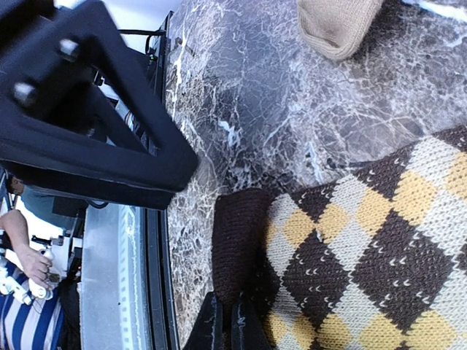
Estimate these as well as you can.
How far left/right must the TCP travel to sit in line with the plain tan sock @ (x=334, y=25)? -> Right by 39 millimetres
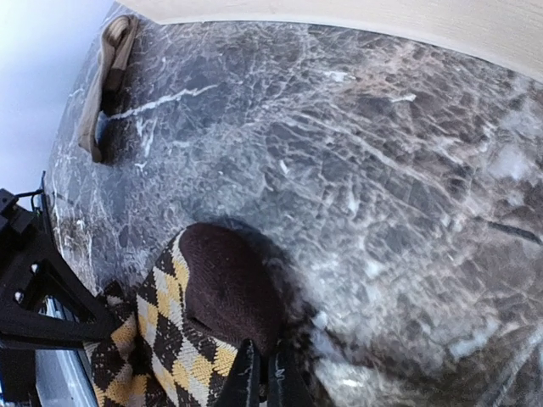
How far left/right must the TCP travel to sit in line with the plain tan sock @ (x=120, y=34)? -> Left by 156 millimetres
